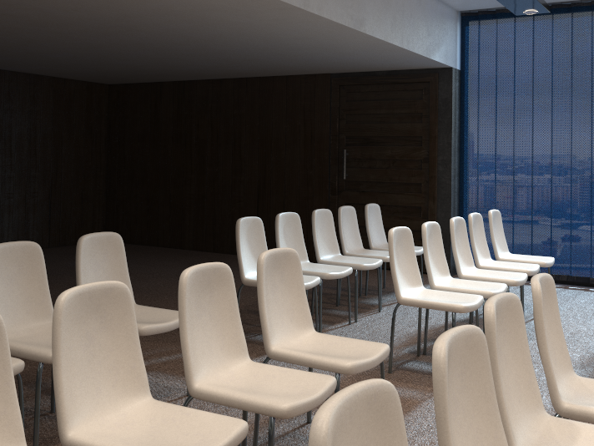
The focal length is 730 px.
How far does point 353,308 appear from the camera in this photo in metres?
6.79

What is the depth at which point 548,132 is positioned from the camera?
8379 mm

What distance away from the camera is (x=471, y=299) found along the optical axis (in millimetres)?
4851

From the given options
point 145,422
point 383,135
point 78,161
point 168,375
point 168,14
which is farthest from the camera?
point 78,161

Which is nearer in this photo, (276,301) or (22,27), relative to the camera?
(276,301)

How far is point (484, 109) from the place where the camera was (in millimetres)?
8679

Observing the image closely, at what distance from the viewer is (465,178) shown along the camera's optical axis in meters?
8.85

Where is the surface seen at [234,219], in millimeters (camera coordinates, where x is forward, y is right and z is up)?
(10182, -865, 57)

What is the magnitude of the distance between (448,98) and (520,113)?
0.82 metres

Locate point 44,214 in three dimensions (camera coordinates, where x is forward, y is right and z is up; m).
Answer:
(10.26, -3.59, 0.12)

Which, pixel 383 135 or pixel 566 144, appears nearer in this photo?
pixel 566 144

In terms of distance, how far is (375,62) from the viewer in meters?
8.24

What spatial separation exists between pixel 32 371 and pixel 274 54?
14.4ft

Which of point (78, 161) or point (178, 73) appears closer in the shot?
point (178, 73)

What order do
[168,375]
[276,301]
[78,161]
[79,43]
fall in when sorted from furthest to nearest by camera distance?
[78,161], [79,43], [168,375], [276,301]

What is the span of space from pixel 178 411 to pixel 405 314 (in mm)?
4270

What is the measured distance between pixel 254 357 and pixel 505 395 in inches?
109

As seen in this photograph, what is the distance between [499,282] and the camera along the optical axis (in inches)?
223

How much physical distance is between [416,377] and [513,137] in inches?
182

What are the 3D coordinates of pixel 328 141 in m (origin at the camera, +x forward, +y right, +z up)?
(9.42, 0.40, 1.05)

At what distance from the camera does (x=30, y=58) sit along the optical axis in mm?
8210

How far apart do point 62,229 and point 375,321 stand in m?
5.97

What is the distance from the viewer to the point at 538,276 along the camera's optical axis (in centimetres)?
296
